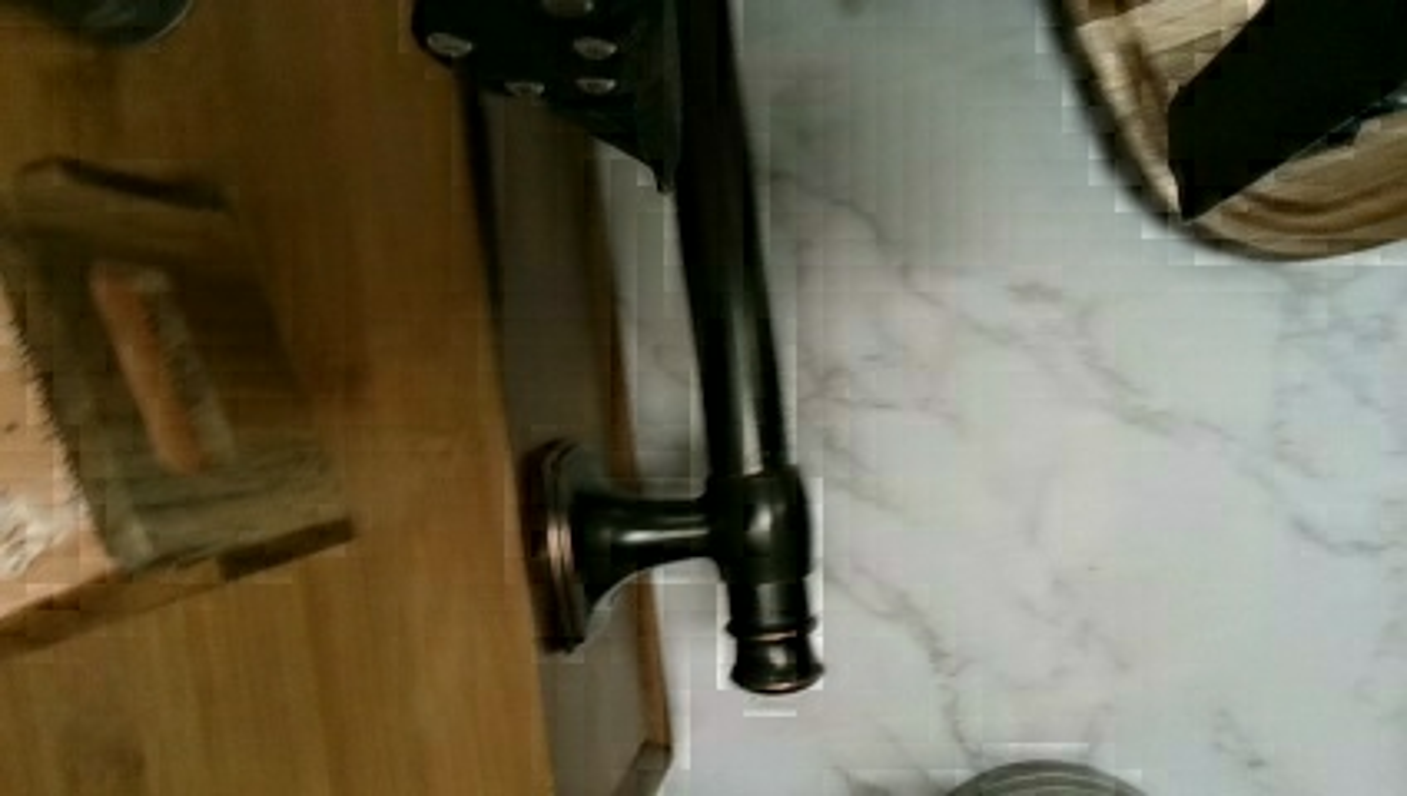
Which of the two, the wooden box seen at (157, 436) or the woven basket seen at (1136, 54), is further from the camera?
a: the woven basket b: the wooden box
a

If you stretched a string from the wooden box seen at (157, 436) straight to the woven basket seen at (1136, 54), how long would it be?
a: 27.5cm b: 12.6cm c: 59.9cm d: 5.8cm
a

